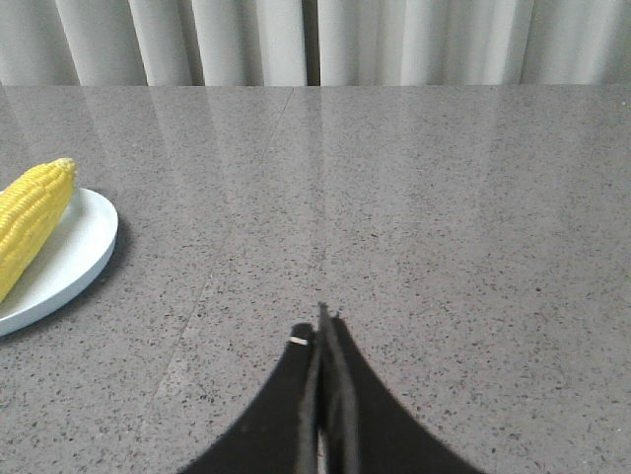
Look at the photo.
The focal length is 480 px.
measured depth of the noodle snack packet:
no noodle snack packet in view
the spot at pixel 131,78 depth:
29.8 inches
plate (x, y):
68,258
